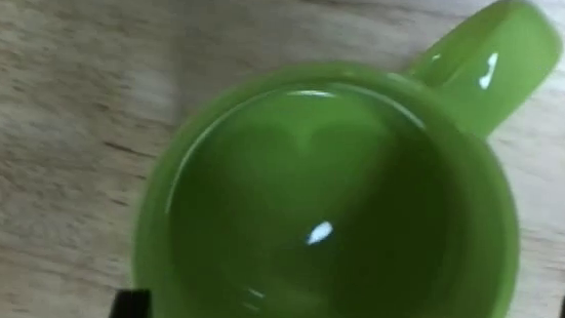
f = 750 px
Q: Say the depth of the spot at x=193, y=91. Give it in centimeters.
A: 25.8 cm
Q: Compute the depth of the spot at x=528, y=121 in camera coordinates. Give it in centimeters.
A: 26.1 cm
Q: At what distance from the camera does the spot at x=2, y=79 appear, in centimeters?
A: 25.5 cm
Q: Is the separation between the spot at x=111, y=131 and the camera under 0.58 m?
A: Yes
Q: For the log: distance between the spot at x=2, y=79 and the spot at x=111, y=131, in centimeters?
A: 4.1 cm
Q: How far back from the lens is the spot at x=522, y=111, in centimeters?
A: 26.1 cm
